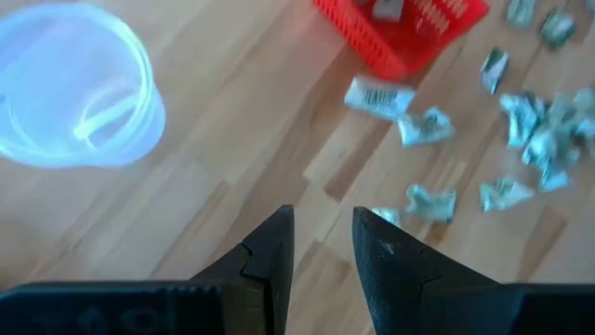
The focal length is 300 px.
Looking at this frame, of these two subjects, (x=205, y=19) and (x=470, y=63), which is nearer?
(x=205, y=19)

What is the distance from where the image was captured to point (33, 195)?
25.0 centimetres

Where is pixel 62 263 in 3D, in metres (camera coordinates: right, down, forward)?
(-0.196, 0.077, 0.246)

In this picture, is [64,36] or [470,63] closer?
[64,36]

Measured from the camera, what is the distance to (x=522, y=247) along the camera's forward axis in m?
0.304

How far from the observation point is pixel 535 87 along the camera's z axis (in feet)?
1.103

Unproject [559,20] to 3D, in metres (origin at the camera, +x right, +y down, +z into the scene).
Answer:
(0.304, -0.175, 0.349)

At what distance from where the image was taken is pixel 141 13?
0.286 metres

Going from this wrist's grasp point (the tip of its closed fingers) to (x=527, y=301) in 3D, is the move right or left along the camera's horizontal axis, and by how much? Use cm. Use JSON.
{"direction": "right", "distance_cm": 1.9}

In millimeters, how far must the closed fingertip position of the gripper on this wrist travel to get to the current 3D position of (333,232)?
176

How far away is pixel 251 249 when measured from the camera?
0.239 ft

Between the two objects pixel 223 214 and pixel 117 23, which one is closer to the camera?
pixel 117 23

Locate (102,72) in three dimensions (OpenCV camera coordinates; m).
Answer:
(-0.181, -0.090, 0.273)

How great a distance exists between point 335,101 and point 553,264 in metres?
0.279

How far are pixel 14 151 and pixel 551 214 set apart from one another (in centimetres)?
45.9

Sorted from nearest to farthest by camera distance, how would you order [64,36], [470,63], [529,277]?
[64,36]
[529,277]
[470,63]

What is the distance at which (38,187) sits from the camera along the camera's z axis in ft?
0.826

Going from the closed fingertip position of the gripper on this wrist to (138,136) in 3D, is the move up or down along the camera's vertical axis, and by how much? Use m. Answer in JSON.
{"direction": "up", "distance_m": 0.044}

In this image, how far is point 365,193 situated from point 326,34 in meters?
0.167

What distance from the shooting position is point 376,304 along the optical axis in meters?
0.091

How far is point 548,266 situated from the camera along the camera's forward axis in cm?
30.5

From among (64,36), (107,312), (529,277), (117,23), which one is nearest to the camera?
(107,312)

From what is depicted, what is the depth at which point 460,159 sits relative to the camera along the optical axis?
30.9cm

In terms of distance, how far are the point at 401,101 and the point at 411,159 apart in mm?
58

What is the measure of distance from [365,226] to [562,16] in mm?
436

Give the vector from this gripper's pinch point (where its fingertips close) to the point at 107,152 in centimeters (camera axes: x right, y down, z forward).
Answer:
(-13.5, -3.1, 8.5)

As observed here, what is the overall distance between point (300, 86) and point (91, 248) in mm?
236
